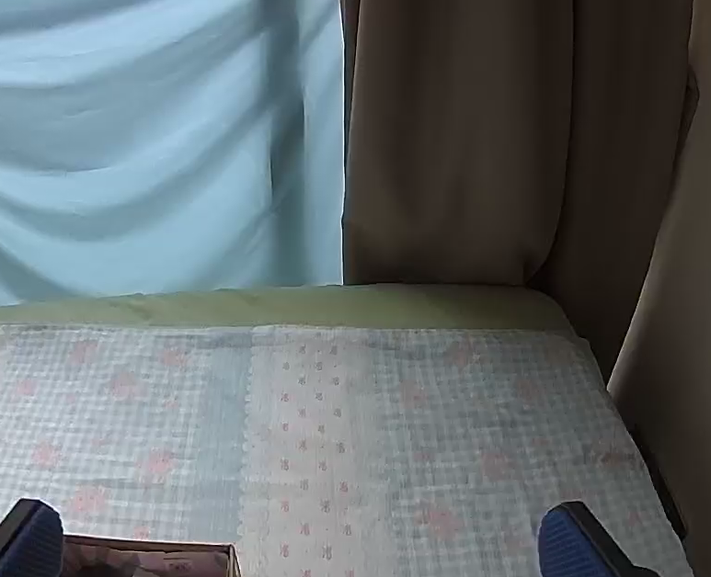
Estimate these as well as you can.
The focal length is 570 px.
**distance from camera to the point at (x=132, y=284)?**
approximately 45.9 in

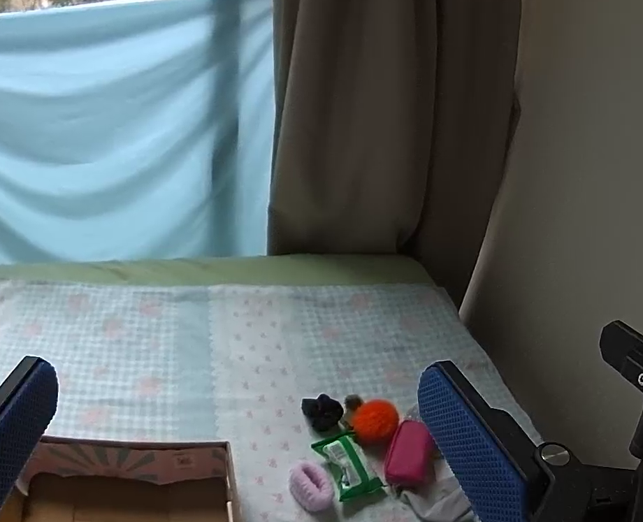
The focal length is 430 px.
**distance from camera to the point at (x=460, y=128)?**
approximately 36.7 in

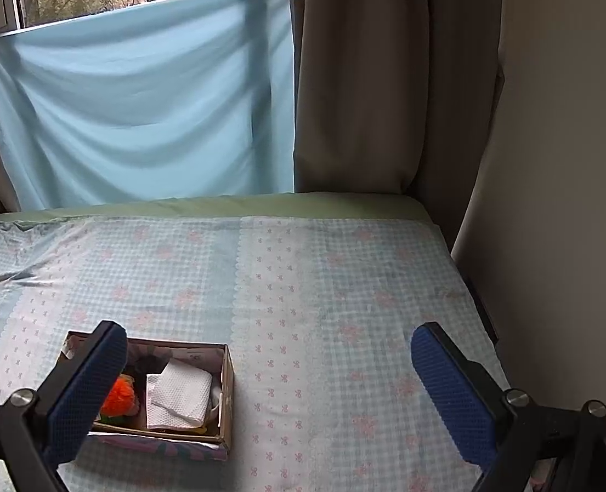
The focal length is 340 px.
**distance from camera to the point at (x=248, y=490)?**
approximately 16.1 in

